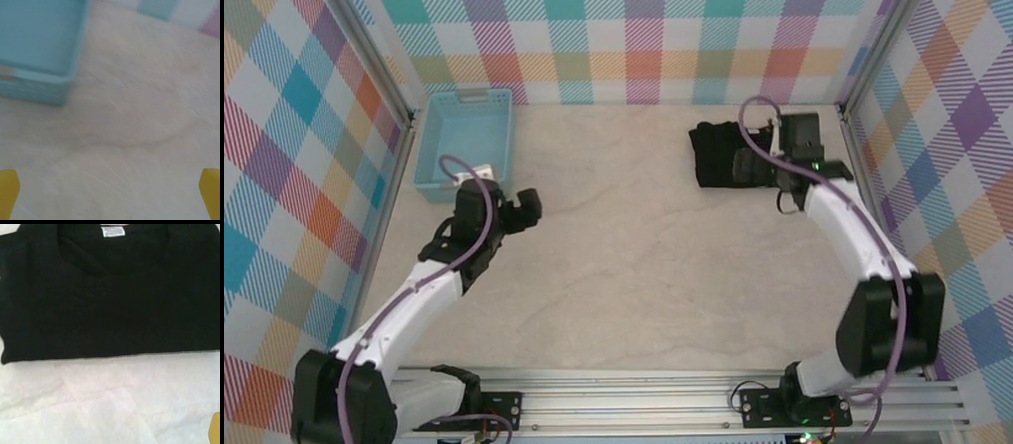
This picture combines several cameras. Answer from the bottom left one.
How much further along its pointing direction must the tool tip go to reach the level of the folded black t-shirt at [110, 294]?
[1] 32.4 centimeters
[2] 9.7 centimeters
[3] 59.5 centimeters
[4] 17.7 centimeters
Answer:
4
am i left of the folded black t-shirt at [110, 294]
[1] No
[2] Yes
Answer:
2
